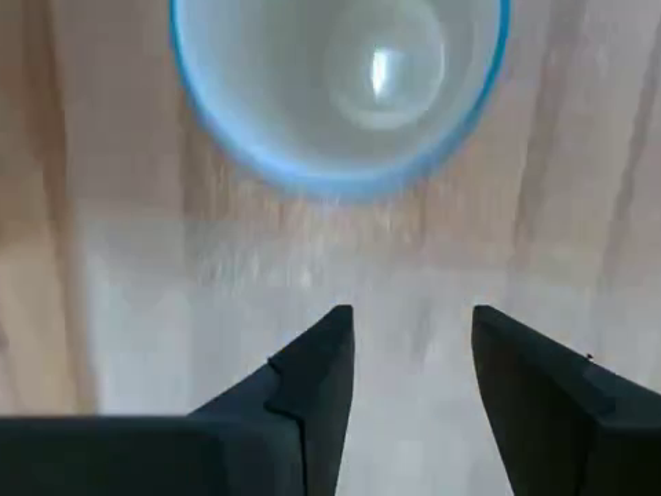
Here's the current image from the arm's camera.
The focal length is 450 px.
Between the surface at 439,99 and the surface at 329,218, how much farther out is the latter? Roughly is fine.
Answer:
31 mm
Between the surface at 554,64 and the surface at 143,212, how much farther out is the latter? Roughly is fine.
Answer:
77 mm
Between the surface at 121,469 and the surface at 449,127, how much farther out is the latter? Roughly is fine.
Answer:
169 mm
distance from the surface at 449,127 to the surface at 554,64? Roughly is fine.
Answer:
52 mm
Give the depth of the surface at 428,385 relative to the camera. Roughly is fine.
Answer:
249 mm
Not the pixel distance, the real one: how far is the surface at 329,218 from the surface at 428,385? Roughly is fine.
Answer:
110 mm
